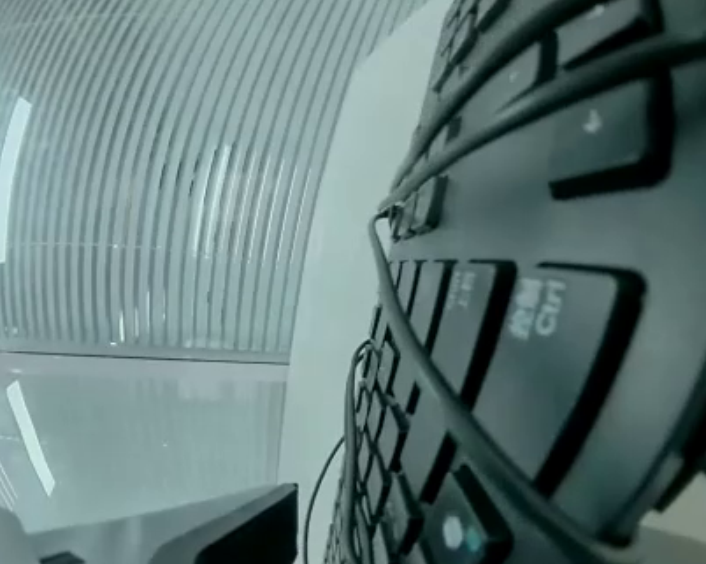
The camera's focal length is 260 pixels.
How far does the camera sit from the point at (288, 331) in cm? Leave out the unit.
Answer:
42.3
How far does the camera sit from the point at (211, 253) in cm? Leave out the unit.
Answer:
36.8
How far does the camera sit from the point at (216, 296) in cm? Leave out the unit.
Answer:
37.7
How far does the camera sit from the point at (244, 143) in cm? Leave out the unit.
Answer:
36.4
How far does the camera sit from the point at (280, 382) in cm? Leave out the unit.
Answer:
41.7
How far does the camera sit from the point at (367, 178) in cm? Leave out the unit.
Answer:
23.1
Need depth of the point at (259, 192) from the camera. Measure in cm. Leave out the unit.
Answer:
38.1
